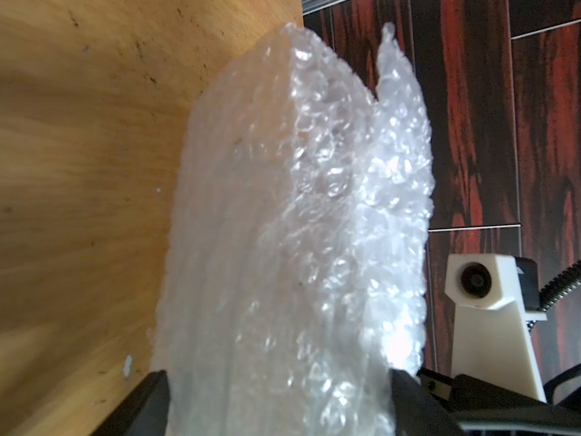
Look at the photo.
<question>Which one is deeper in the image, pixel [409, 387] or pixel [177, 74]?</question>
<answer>Pixel [177, 74].</answer>
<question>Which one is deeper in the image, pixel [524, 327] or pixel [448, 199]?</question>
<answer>Pixel [448, 199].</answer>
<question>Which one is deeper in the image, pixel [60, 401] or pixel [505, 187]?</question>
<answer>Pixel [505, 187].</answer>
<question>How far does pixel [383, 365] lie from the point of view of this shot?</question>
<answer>83 mm.</answer>
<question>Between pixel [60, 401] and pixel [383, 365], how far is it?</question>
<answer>102 mm.</answer>
